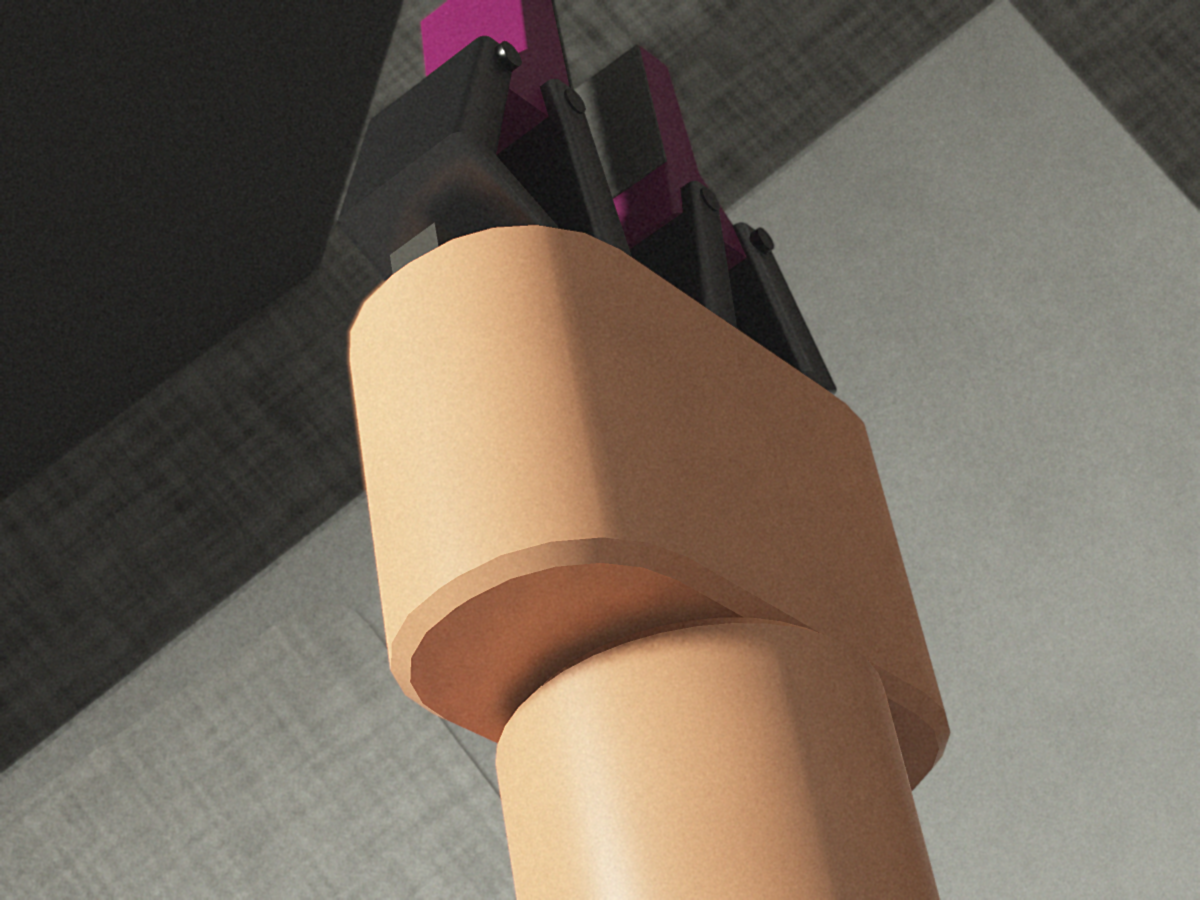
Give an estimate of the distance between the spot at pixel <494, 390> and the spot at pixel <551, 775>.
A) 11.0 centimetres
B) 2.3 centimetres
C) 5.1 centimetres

C) 5.1 centimetres

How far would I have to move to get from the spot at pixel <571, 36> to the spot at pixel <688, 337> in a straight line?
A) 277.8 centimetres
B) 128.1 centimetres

B) 128.1 centimetres

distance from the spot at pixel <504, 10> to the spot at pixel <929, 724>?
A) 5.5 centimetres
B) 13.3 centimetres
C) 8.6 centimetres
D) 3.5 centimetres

B) 13.3 centimetres

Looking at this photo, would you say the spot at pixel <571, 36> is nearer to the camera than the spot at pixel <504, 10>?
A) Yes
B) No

B) No

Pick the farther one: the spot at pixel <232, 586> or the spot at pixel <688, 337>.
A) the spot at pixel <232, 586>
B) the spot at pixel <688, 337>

A) the spot at pixel <232, 586>

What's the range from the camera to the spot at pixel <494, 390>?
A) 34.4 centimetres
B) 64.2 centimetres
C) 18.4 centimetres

A) 34.4 centimetres

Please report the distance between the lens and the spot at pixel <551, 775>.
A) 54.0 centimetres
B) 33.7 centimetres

B) 33.7 centimetres

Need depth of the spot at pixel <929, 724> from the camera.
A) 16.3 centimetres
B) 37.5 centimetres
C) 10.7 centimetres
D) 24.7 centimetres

B) 37.5 centimetres

